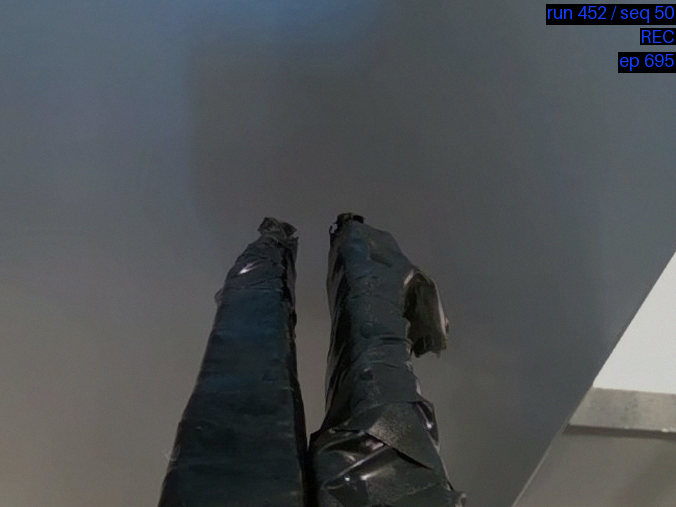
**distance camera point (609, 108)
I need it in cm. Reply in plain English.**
About 17.1 cm.

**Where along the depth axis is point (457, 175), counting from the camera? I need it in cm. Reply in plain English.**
Maybe 18.2 cm.

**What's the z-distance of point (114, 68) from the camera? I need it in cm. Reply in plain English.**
16.2 cm or so.

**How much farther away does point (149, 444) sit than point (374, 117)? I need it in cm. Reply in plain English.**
Depth difference is 10.0 cm.

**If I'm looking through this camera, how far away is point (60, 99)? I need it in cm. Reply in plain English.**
Looks like 16.7 cm.

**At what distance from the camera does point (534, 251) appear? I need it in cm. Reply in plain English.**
Somewhere near 20.0 cm.

